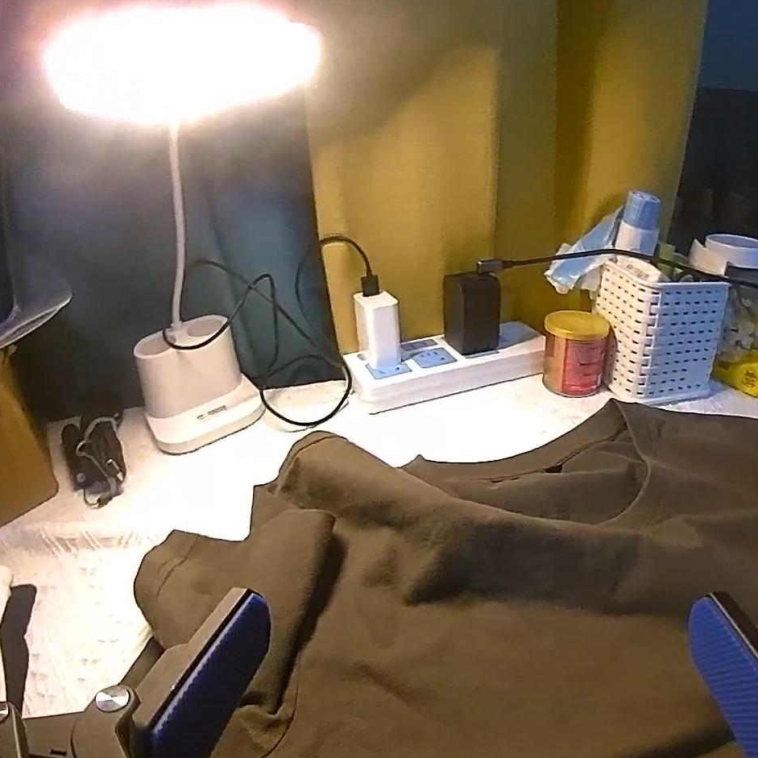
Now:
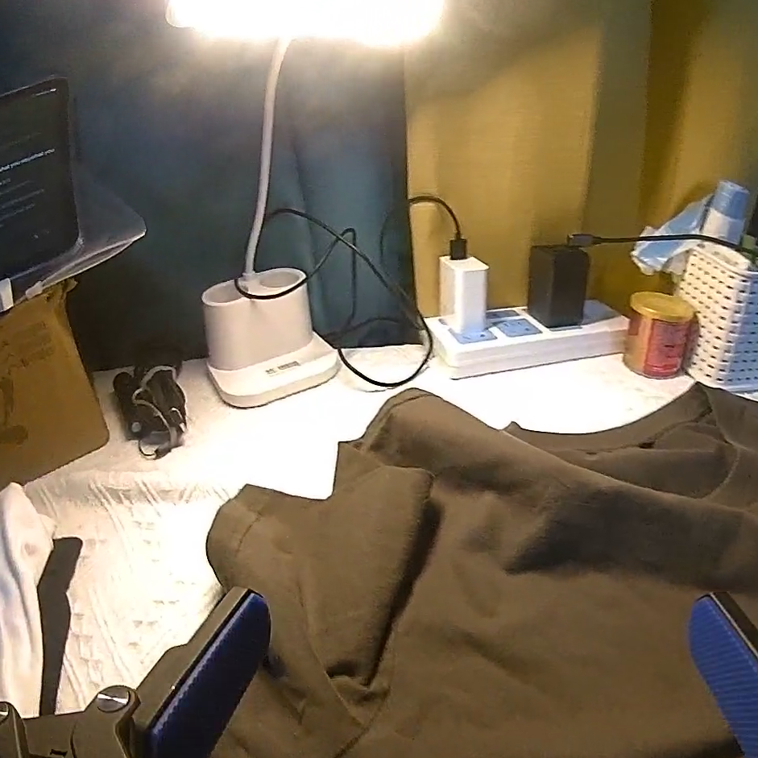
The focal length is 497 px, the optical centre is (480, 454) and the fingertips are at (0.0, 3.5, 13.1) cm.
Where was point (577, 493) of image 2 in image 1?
[464, 527]
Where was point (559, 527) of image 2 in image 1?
[451, 560]
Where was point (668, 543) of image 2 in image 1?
[562, 571]
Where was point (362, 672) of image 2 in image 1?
[269, 701]
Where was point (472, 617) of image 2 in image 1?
[370, 648]
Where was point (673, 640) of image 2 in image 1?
[567, 667]
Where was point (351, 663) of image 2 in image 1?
[258, 693]
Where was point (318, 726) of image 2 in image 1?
[227, 750]
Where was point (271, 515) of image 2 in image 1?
[194, 558]
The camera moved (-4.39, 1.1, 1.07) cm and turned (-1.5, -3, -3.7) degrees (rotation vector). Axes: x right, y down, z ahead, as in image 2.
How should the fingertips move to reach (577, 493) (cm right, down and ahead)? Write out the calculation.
Same point in image 1: (464, 527)
Lens distortion: small
Corrected for the turn = (464, 527) rotated by (1.5, 3, 3.7) degrees = (486, 513)
Disparity in x = 486 - 577 = -91 px
Pixels from centre = 486 - 480 = 6 px
Depth = (focal length · move right - pixels from centre · move ahead) / disparity = (497 · (-4.39) - 6 · 1.07) / (-91) = (-2181.83 - 6.42) / (-91) = -2188.25 / (-91) = 24.0 cm
Right of the camera = (x - centre x) · depth / focal length = (577 - 480) · 24.0 / 497 = 4.7 cm
Down from the camera = (y - centre y) · depth / focal length = (493 - 454) · 24.0 / 497 = 1.9 cm
From the fingertips = (right, down, depth) - fingertips = (4.7, 1.9, 24.0) - (0.0, 3.5, 13.1) = (4.7, -1.6, 10.9) cm
Between the fingers? no
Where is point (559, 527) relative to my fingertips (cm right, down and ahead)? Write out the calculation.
Same point in image 1: (451, 560)
Lens distortion: small
Corrected for the turn = (451, 560) rotated by (1.5, 3, 3.7) degrees = (471, 545)
Disparity in x = 471 - 559 = -88 px
Pixels from centre = 471 - 480 = -9 px
Depth = (focal length · move right - pixels from centre · move ahead) / disparity = (497 · (-4.39) - (-9) · 1.07) / (-88) = (-2181.83 - (-9.63)) / (-88) = -2172.2 / (-88) = 24.7 cm
Right of the camera = (x - centre x) · depth / focal length = (559 - 480) · 24.7 / 497 = 3.9 cm
Down from the camera = (y - centre y) · depth / focal length = (527 - 454) · 24.7 / 497 = 3.6 cm
From the fingertips = (right, down, depth) - fingertips = (3.9, 3.6, 24.7) - (0.0, 3.5, 13.1) = (3.9, 0.1, 11.6) cm
Between the fingers? no
